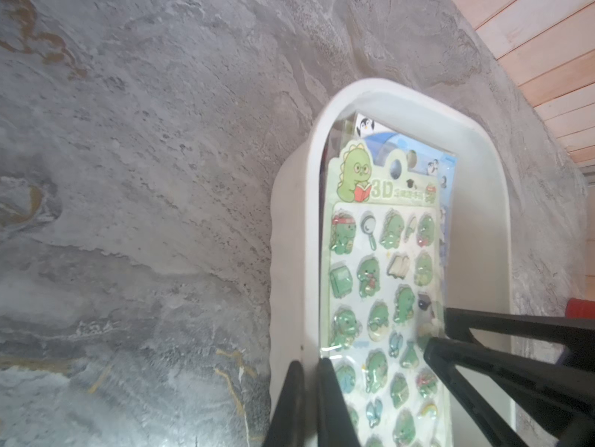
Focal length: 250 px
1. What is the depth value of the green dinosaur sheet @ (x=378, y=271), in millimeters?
About 122 mm
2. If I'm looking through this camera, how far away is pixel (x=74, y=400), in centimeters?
About 10.8 cm
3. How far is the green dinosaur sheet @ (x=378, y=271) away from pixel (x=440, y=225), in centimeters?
About 5.3 cm
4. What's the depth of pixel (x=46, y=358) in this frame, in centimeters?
About 10.4 cm
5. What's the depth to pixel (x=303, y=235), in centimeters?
About 8.2 cm
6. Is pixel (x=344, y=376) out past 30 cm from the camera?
Nope
